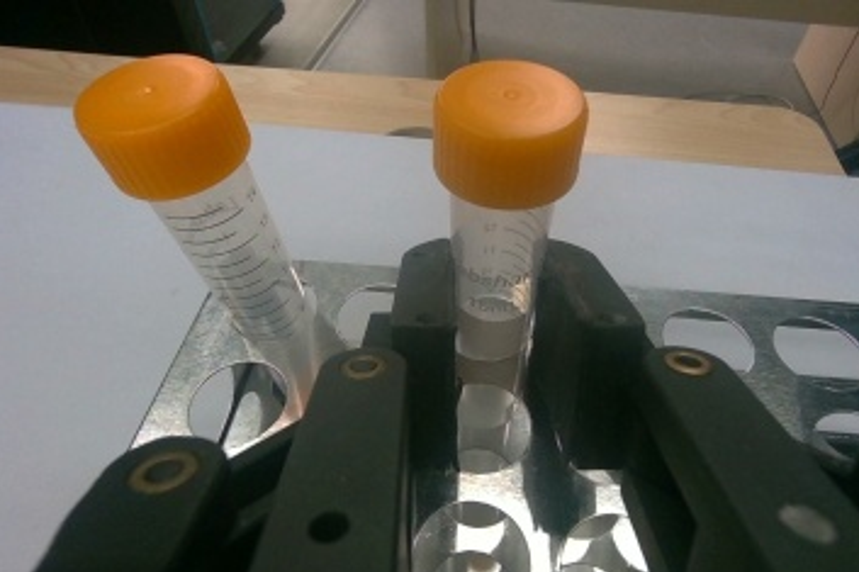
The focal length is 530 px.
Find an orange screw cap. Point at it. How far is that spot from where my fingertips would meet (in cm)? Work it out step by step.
Where the fingertips would meet: at (498, 332), depth ≈ 11.2 cm
Orange screw cap: at (159, 115), depth ≈ 6.9 cm
Ahead = object depth - fingertip depth = 6.9 - 11.2 = -4.3 cm
Right of the fingertips ≈ -4.8 cm
Down from the fingertips ≈ -3.1 cm
Straight-line distance = √(ahead² + right² + down²) = √((-4.3)² + (-4.8)² + (-3.1)²) = 7.2 cm
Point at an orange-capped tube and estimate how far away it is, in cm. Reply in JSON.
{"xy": [509, 113], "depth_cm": 6.1}
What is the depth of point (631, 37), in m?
1.863
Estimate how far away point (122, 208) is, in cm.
24.6
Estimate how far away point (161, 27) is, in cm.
124.7
